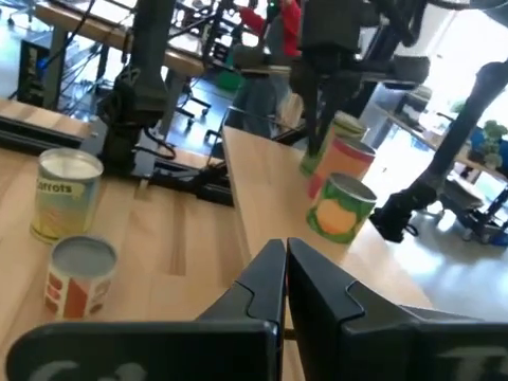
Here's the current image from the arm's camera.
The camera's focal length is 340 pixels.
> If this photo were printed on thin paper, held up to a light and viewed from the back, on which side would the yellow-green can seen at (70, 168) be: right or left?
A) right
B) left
A) right
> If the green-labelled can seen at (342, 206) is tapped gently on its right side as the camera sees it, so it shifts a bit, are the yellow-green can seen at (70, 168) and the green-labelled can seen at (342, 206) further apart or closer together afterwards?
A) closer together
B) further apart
A) closer together
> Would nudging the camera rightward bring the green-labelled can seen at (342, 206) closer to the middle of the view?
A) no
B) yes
B) yes
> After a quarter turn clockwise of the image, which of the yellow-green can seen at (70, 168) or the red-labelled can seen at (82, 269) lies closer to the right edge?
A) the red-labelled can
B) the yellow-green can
B) the yellow-green can
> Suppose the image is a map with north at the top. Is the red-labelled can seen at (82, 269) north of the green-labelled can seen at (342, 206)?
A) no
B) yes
A) no
